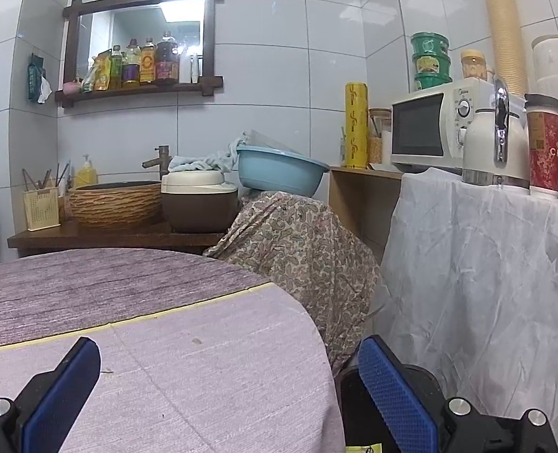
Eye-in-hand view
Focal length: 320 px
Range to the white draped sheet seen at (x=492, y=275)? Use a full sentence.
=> The camera is separated from the white draped sheet seen at (x=492, y=275) by 49.2 cm.
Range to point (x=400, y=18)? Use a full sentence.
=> The camera is separated from point (x=400, y=18) by 104.7 cm.
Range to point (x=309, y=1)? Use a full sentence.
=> The camera is separated from point (x=309, y=1) by 129.7 cm.
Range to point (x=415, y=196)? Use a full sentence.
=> The camera is separated from point (x=415, y=196) by 79.4 cm.
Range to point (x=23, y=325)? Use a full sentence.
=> The camera is separated from point (x=23, y=325) by 34.5 cm.
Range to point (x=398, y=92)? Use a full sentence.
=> The camera is separated from point (x=398, y=92) by 116.9 cm.
